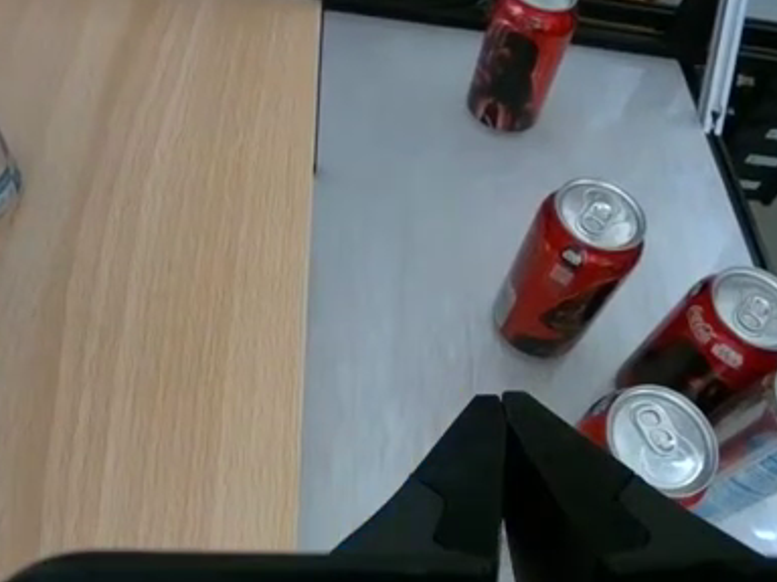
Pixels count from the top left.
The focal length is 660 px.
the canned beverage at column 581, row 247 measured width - 0.059m
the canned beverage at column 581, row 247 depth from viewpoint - 0.360m
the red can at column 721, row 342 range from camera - 0.350m
